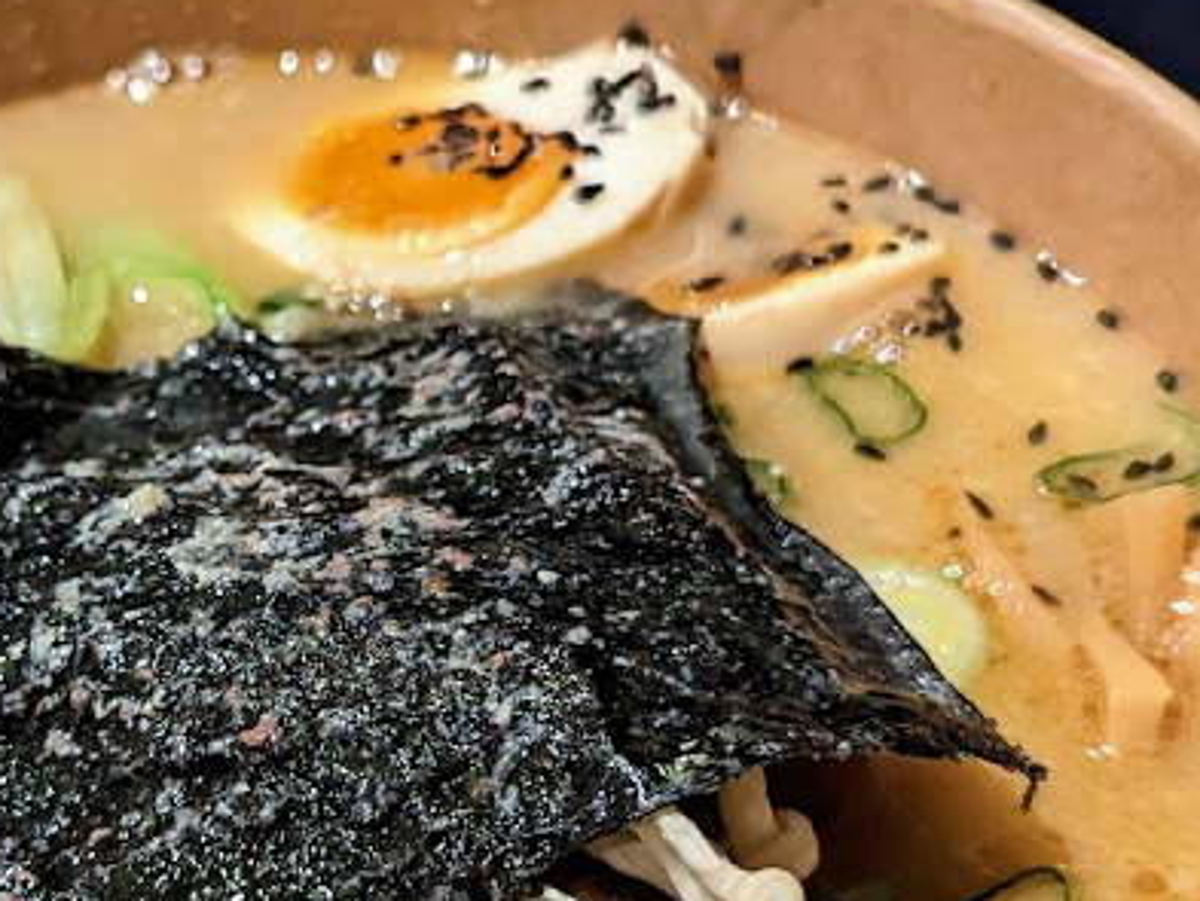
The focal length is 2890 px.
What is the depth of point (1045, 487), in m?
0.219
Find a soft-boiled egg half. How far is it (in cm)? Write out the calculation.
Location: (487, 169)
Opposite edges: (248, 236), (706, 108)
Apparent size = sqrt((706 - 248)**2 + (236 - 108)**2) = 476 px
Physical size ~ 4.0 cm
Distance = focal length * physical size / apparent size = 2890 * 4.0 / 476 = 24.3 cm
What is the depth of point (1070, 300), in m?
0.231
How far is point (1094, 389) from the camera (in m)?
0.224
